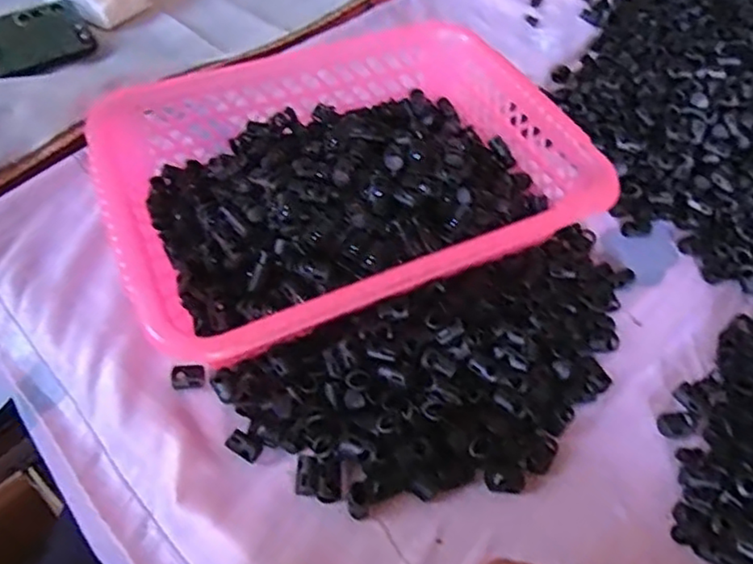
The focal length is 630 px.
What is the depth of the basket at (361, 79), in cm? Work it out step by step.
Opposite edges: (124, 289), (569, 116)
True span ≈ 32.9 cm
Apparent span = sqrt((569 - 124)^2 + (289 - 116)^2) = 477 px
Distance = focal length * true span / apparent span = 630 * 32.9 / 477 = 43.5 cm
